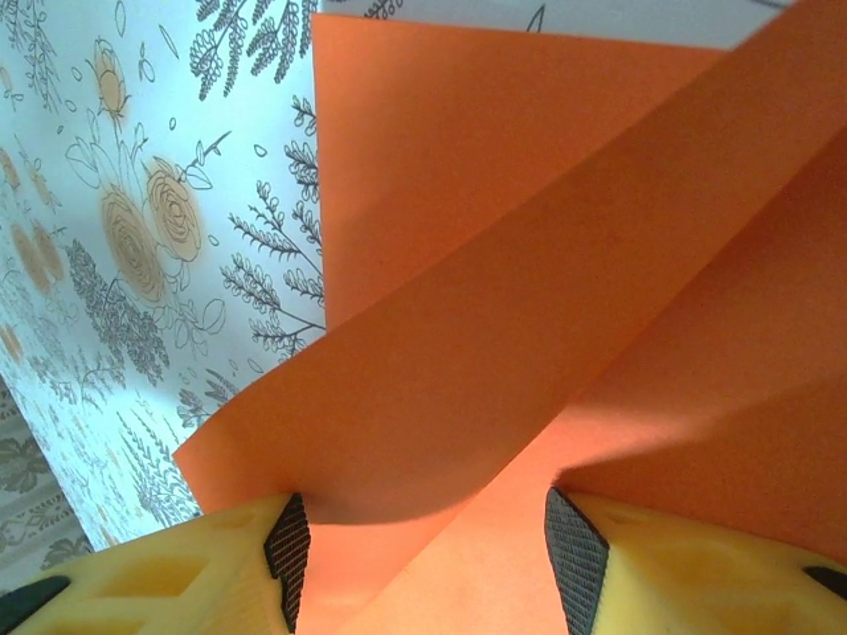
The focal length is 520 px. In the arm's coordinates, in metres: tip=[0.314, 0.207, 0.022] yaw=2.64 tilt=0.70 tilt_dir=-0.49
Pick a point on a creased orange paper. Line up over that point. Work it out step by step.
Creased orange paper: at (401, 413)
Where the gripper would land: (442, 505)
Gap right in the picture: about -0.005 m
Gap up in the picture: about 0.021 m
Picture right, in the arm's axes = (cos(yaw), sin(yaw)) = (cos(2.64), sin(2.64)) = (-0.877, 0.481)
Picture up, in the arm's axes = (-sin(yaw), cos(yaw)) = (-0.481, -0.877)
Move = gap right * picture right + gap up * picture up = -0.005 * (-0.877, 0.481) + 0.021 * (-0.481, -0.877) = (-0.006, -0.021) m
Goal = tip + move = (0.314, 0.207) + (-0.006, -0.021) = (0.308, 0.186) m
Distance to move = sqrt((-0.006)^2 + (-0.021)^2) = 0.022 m
Lined up before moving (within 0.02 m)? 0.022 >= 0.02, so no
